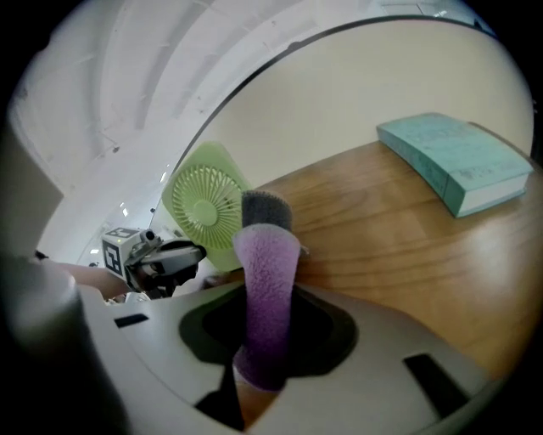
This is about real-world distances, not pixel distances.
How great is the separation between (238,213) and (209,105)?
19.426 ft

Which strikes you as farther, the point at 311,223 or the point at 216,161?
the point at 311,223

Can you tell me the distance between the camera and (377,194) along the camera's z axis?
0.467 feet

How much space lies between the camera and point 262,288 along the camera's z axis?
0.072 m

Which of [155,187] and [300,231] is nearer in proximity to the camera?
[300,231]

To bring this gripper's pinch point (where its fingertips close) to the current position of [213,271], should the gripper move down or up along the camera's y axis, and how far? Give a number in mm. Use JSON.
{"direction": "down", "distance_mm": 55}

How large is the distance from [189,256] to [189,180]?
0.347 ft

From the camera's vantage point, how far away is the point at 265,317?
6.9 centimetres

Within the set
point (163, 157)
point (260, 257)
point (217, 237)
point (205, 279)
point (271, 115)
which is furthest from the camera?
point (163, 157)

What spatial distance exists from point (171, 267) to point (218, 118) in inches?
15.06

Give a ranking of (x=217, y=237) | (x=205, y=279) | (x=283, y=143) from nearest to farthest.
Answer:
(x=217, y=237) → (x=205, y=279) → (x=283, y=143)

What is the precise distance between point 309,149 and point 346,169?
122 mm

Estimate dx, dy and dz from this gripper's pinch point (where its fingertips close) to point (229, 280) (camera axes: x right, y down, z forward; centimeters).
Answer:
(-6.5, 4.9, 8.5)

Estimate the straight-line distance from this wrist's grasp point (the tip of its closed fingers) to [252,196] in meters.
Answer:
0.073

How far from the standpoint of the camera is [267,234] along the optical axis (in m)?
0.090

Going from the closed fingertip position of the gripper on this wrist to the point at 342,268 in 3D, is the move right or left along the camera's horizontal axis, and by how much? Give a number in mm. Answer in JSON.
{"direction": "right", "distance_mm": 76}

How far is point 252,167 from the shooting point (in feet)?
1.258

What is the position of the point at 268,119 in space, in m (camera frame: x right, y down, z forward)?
(-0.012, -0.244, 0.269)

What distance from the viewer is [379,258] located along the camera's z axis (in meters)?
0.097

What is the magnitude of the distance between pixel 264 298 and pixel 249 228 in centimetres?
5.0

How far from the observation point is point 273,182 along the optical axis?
1.245 ft

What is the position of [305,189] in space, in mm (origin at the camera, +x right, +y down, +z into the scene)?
(64, -58, 253)

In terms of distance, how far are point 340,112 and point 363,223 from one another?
10.00 inches

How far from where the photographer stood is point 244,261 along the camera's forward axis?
0.288 ft

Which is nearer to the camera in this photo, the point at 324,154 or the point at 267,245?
the point at 267,245

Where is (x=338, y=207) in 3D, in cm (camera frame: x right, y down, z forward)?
(9.2, -1.5, 17.1)

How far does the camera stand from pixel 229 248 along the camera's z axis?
17.1cm
